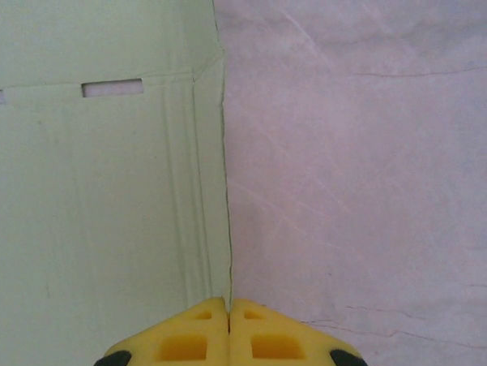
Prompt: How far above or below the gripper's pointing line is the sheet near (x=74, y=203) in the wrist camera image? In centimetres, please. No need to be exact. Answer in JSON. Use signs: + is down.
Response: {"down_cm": -2}

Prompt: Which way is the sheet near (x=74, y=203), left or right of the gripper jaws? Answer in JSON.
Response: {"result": "left"}

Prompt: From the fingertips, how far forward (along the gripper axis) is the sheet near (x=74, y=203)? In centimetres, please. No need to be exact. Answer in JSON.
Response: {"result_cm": 3}

